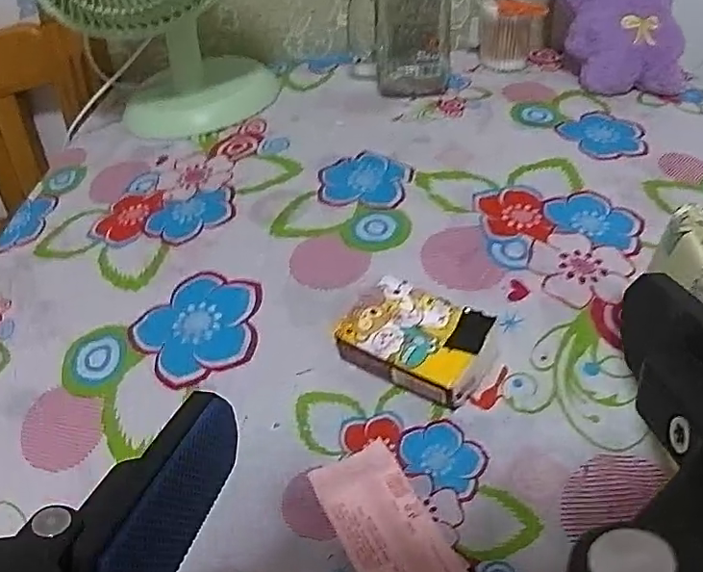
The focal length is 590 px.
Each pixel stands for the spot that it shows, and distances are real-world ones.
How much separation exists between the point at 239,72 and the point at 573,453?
1.691 ft

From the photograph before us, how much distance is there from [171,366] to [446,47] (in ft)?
1.30

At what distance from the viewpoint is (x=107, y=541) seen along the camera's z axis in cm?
7.7

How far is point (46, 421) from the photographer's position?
305 mm

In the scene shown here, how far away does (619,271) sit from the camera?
1.150 ft

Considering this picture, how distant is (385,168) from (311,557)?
31.4 centimetres

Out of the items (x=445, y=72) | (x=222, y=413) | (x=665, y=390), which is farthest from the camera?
(x=445, y=72)

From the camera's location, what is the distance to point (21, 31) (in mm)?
607

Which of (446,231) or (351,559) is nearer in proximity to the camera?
(351,559)

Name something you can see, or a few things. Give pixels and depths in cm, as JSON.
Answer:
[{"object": "swab jar", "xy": [501, 35], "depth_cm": 58.4}, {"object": "purple plush bunny", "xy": [620, 4], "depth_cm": 51.1}, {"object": "pink paper slip", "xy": [390, 539], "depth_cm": 23.2}]

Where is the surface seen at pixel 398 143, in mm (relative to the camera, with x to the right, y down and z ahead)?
(39, -122, 499)

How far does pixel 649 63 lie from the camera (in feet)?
1.72

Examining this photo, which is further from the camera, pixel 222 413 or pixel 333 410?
pixel 333 410

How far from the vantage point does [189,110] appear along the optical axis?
1.784 feet

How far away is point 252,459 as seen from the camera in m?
0.28

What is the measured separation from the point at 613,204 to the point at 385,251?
0.17 m

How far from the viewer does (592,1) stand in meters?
0.53

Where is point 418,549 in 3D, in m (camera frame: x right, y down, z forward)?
(0.023, 0.109, 0.227)
